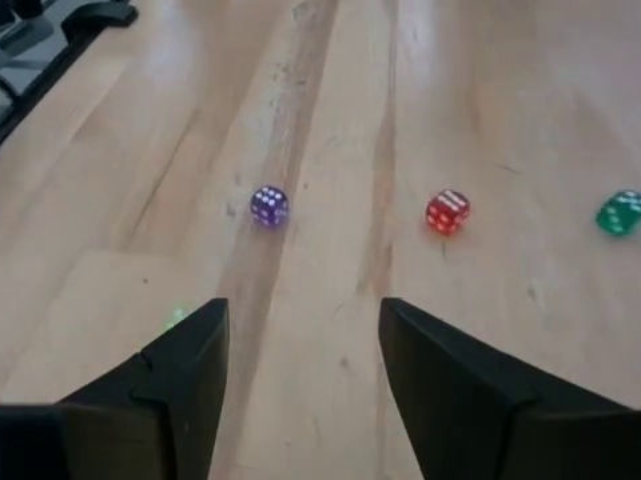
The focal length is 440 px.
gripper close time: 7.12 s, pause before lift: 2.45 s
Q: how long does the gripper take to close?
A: 7.12 s
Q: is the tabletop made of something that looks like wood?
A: yes, it looks like wood
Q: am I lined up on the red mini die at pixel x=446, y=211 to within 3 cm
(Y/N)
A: N
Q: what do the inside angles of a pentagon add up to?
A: they add up to 540 degrees.
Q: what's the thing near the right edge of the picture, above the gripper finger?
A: a green die
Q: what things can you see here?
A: a few colorful dice on a wooden table, a black gripper, and some dark object in the top left corner.
